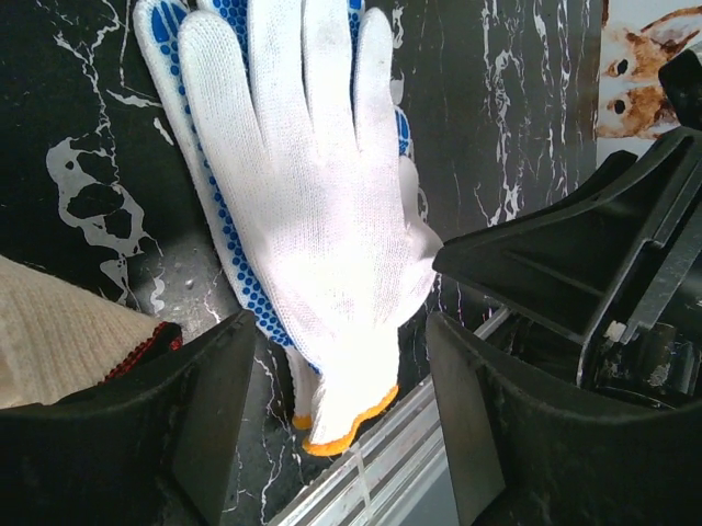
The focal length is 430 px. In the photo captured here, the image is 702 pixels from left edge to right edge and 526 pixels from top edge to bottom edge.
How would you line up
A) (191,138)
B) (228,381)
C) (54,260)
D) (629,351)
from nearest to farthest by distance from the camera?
(228,381) < (54,260) < (191,138) < (629,351)

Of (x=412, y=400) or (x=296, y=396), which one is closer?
(x=296, y=396)

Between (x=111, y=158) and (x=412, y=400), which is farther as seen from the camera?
(x=412, y=400)

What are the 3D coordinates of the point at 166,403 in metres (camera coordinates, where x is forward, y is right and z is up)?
(0.078, -0.032, -0.025)

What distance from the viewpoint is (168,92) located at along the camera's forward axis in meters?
0.155

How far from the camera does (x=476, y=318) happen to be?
14.33 inches

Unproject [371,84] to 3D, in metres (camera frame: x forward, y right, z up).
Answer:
(0.215, 0.014, 0.091)

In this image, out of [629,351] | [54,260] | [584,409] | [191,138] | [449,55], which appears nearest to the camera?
[584,409]

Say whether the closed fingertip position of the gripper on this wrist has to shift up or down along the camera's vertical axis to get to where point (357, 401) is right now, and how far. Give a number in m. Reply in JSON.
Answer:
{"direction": "down", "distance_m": 0.053}

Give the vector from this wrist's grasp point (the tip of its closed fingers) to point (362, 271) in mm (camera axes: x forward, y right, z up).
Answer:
(75, 11, 16)

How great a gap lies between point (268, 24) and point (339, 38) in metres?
0.040

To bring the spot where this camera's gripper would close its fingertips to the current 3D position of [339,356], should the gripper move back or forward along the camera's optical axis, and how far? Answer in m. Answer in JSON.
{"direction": "forward", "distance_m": 0.063}

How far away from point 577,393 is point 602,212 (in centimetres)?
14.5

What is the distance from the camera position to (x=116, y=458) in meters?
0.061

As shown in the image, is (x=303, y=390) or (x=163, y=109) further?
(x=303, y=390)

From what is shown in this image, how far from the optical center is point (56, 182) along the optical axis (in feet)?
0.452

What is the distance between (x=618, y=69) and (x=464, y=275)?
508 millimetres

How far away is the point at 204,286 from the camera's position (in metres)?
0.181

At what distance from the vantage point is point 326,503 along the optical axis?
259 mm

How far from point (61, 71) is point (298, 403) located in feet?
0.549

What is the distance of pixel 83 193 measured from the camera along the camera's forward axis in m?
0.144

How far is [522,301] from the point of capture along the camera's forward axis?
21.0 centimetres

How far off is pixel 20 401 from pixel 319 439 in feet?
0.423

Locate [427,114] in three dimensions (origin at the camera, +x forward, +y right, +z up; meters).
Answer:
(0.274, 0.054, 0.097)

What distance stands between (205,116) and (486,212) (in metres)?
0.253

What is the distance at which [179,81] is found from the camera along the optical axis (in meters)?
0.156

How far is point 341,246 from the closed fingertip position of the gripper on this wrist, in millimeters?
72
